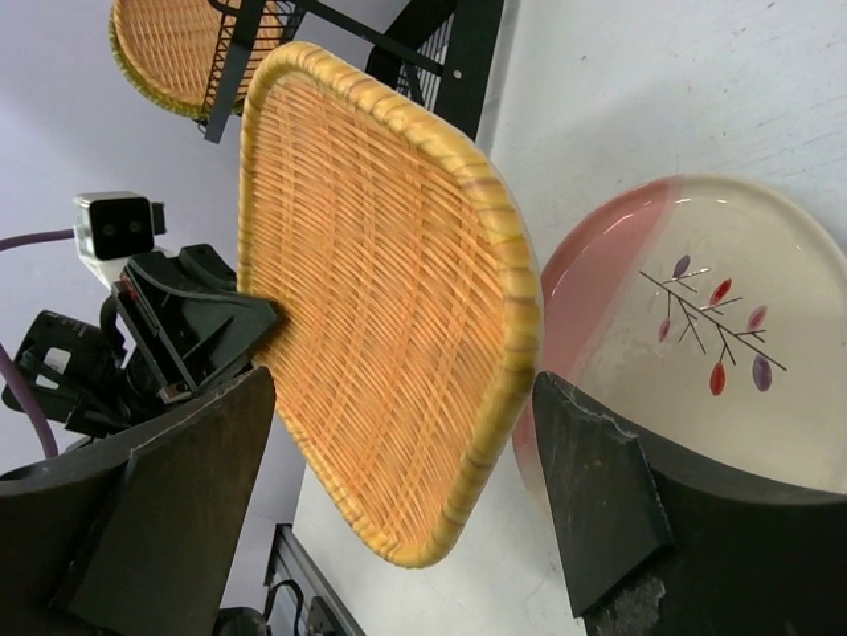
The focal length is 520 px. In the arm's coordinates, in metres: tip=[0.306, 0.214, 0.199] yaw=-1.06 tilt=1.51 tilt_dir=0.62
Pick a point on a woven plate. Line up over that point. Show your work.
Woven plate: at (380, 228)
Where the gripper would land: (484, 403)
Gap right in the image ≈ -0.020 m
Gap up in the image ≈ 0.074 m
Image right, in the arm's axes = (cos(yaw), sin(yaw)) = (cos(-1.06), sin(-1.06)) = (0.489, -0.872)
Image up, in the arm's axes = (-sin(yaw), cos(yaw)) = (0.872, 0.489)
Move = gap right × image right + gap up × image up = -0.020 × (0.489, -0.872) + 0.074 × (0.872, 0.489) = (0.055, 0.054) m
New position = tip + move = (0.306, 0.214) + (0.055, 0.054) = (0.361, 0.268) m
Distance to move = √(0.055² + 0.054²) = 0.077 m
Lined up to begin with (within 0.02 m)? 0.077 ≥ 0.02, so no
